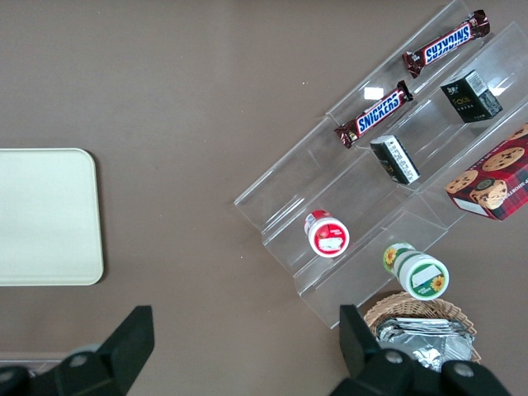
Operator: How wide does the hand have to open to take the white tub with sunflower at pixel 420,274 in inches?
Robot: 1.9 inches
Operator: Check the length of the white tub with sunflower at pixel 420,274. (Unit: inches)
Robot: 3.8 inches
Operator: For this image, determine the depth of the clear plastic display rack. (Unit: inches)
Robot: 24.0 inches
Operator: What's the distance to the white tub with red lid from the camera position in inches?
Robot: 16.1 inches
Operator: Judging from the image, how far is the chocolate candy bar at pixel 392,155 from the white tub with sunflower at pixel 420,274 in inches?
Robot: 6.0 inches
